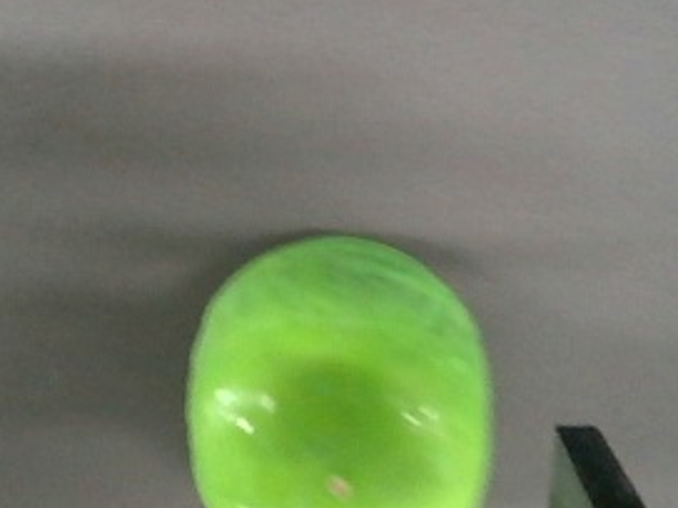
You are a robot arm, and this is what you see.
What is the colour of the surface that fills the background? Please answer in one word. Grey
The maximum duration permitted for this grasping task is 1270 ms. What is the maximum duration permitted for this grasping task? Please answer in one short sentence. The maximum permitted duration is 1270 ms.
How far does the camera sit from pixel <220, 267>? Approximately 0.257 metres.
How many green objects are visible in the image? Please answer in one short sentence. There is one green object visible.
How far into the scene is pixel <305, 491>, counting from the camera? Approximately 0.202 metres.
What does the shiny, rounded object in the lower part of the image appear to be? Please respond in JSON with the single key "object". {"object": "green apple"}
Is pixel <165, 23> more in the foreground than the apple near <340, 412>? Yes or no? No.
